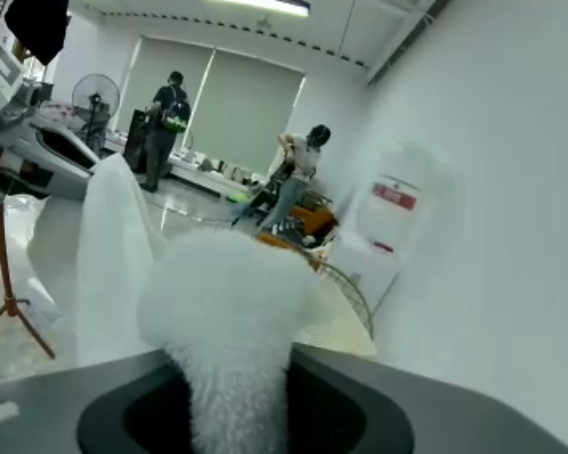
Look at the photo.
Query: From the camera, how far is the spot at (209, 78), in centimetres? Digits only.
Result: 368.2
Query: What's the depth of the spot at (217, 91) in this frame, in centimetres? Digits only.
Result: 372.8
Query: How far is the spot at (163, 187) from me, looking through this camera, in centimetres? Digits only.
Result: 346.7
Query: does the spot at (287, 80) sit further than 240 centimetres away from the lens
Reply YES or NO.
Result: YES
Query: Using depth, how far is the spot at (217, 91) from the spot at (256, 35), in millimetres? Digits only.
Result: 1158
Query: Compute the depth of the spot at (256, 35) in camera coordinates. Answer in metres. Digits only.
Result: 3.358
